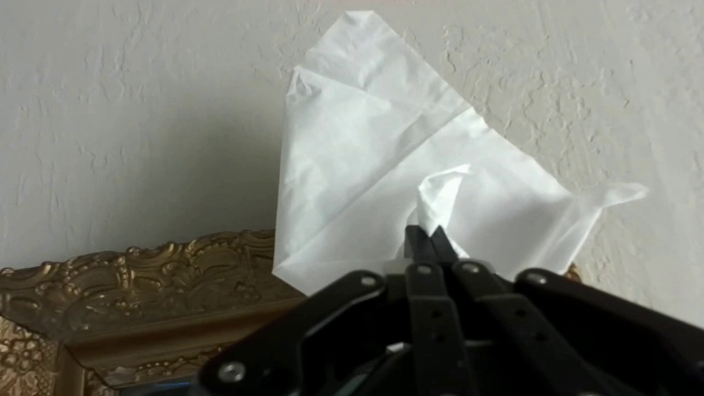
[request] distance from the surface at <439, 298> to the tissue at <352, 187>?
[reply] 0.082 metres
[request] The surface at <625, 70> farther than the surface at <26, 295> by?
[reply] 0.108 metres
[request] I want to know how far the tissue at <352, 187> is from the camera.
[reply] 0.176 metres
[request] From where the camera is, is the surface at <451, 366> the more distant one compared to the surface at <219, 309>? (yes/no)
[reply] no
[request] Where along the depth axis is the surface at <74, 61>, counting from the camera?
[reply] 0.296 metres
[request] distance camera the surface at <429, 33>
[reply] 0.312 metres
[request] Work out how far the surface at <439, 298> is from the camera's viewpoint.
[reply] 0.104 metres
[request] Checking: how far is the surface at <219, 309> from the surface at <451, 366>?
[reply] 0.161 metres
